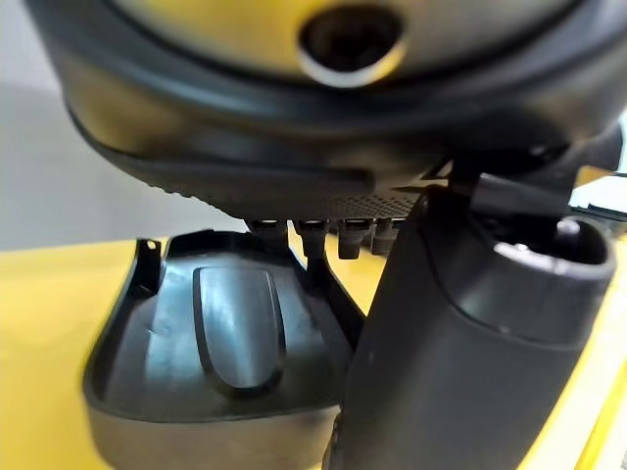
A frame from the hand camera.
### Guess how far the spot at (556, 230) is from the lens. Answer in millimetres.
54 mm.

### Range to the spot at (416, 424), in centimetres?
6.1 cm.

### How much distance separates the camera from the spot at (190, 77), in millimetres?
49 mm.

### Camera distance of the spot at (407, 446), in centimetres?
6.4 cm.

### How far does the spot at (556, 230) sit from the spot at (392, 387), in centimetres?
4.4 cm.

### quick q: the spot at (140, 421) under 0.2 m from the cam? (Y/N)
Y.

